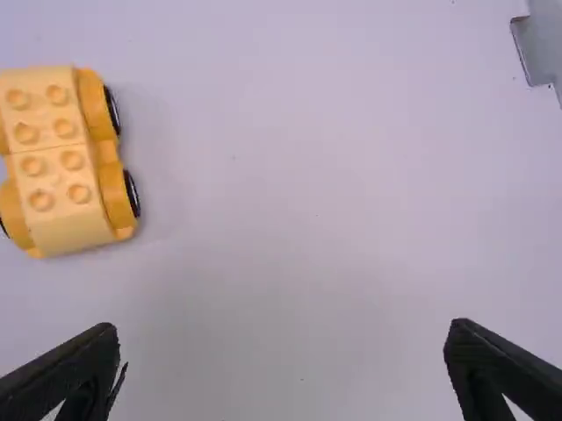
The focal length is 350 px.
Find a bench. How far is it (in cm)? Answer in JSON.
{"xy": [290, 238], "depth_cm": 22.7}
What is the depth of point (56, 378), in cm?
7.0
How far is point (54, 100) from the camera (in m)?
0.159
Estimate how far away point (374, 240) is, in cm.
24.4
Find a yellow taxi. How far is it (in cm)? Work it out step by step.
Position in the image: (61, 167)
Endpoints: (69, 66), (69, 253)
Apparent size = 253 - 66 = 187 px
Actual size ≈ 9.1 cm
Distance = focal length × actual size / apparent size = 350 × 9.1 / 187 = 17.0 cm
